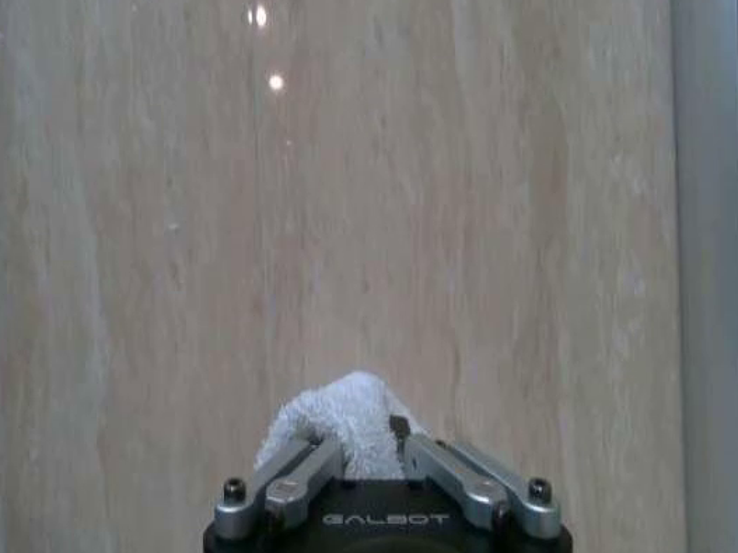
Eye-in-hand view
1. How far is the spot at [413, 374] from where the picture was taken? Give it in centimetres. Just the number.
25.2
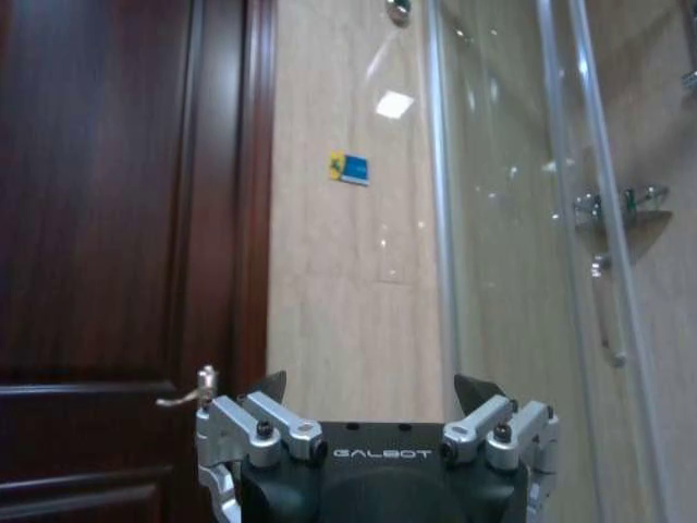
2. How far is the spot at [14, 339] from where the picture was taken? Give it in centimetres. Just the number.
71.0
